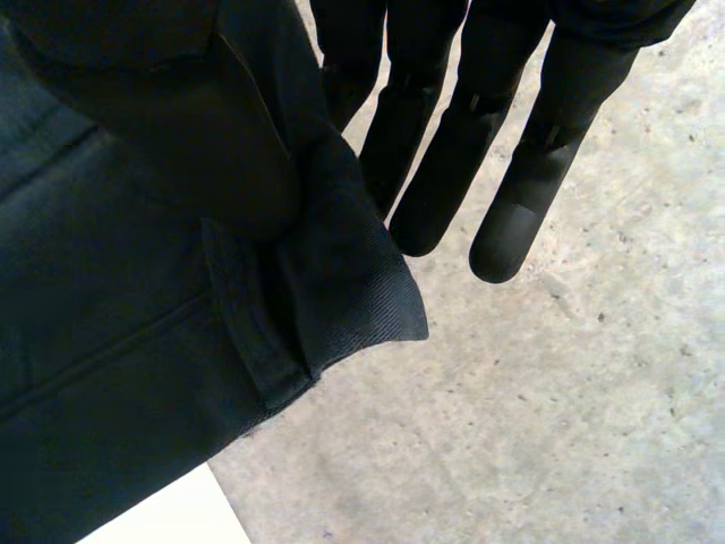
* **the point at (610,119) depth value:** 626 mm
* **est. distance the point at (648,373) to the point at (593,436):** 111 mm
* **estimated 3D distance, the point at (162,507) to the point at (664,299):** 700 mm
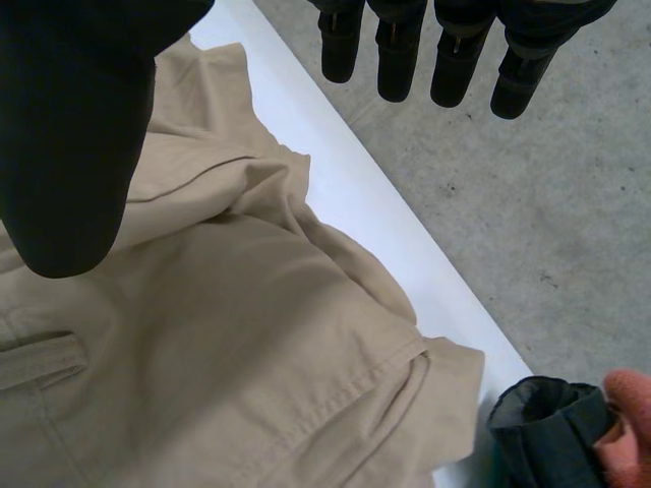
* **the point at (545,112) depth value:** 593 mm
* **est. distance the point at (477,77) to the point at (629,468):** 557 mm
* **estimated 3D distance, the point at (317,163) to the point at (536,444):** 368 mm
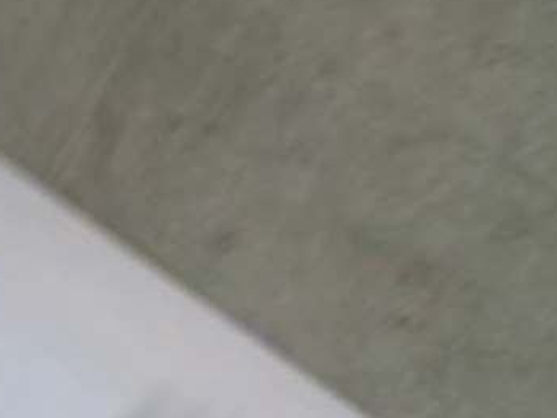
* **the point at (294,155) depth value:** 655 mm
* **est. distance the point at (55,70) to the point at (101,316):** 304 mm
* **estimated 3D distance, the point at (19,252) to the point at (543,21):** 530 mm
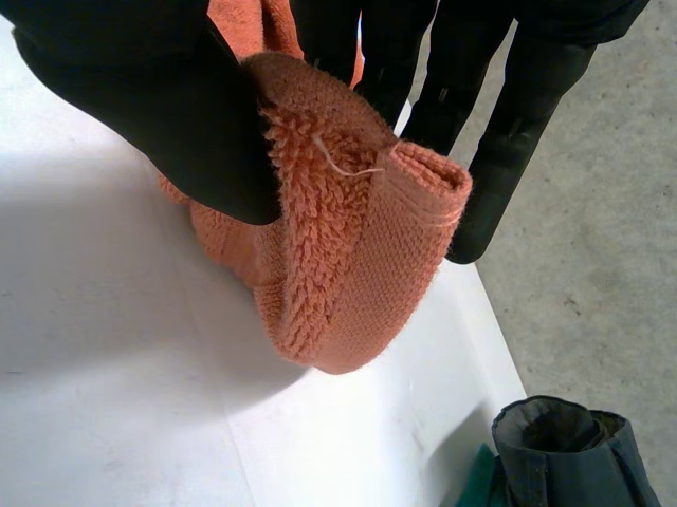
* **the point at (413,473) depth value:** 284 mm
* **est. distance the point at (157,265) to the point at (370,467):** 173 mm
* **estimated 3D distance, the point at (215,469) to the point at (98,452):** 48 mm
